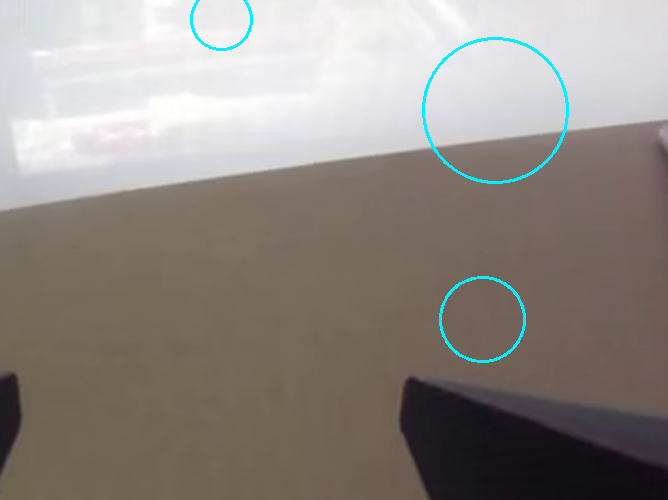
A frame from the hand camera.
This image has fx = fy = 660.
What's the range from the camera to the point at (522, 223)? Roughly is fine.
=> 560 mm
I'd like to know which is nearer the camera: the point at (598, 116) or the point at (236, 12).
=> the point at (236, 12)
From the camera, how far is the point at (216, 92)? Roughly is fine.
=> 738 mm
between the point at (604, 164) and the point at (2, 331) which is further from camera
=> the point at (604, 164)
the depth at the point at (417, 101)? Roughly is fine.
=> 855 mm
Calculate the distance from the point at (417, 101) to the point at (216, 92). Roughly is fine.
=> 275 mm
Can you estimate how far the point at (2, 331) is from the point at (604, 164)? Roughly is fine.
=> 577 mm
